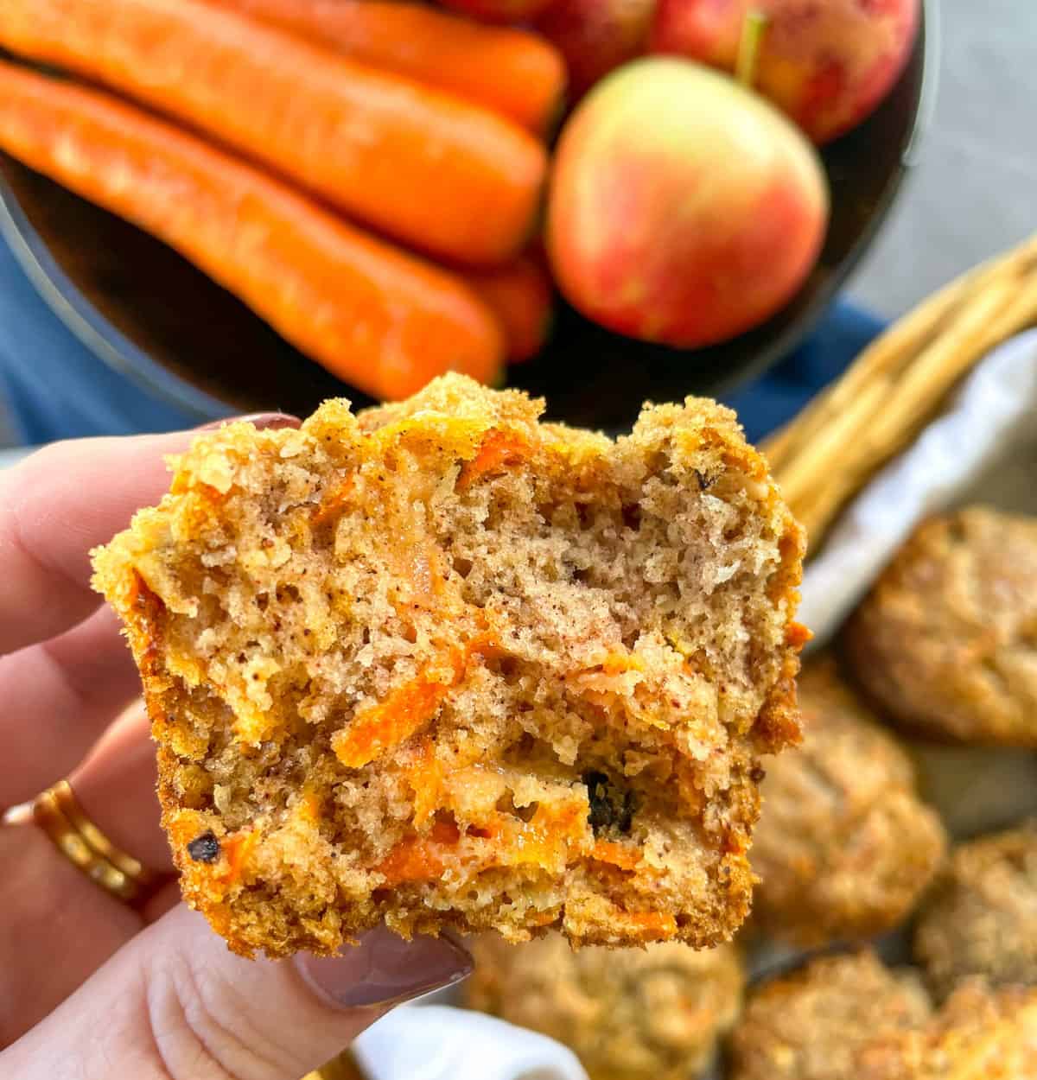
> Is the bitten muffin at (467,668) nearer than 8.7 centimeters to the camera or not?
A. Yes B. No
B
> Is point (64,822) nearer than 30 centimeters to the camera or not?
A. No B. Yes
B
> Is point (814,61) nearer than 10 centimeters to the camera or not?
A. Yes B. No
B
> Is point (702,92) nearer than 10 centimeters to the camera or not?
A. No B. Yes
A
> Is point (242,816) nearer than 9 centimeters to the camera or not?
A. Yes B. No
B
